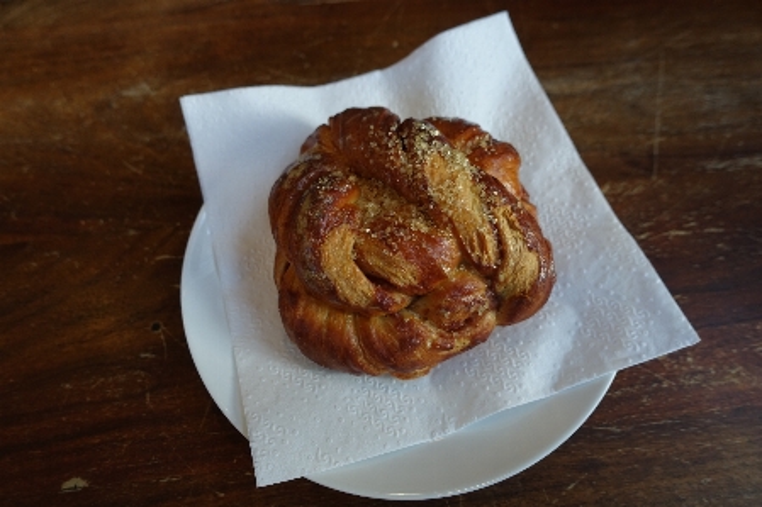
**Question:** how far is the white paper napkin near (462, 385) from the braided dough near (403, 243) in real life
Give it in cm.
**Answer:** 6.9 centimetres

**Question:** Edge to edge, how wide is the braided dough (cm)?
**Answer:** 10.3 centimetres

**Question:** Quick one: depth of the white paper napkin (cm)?
**Answer:** 39.4 centimetres

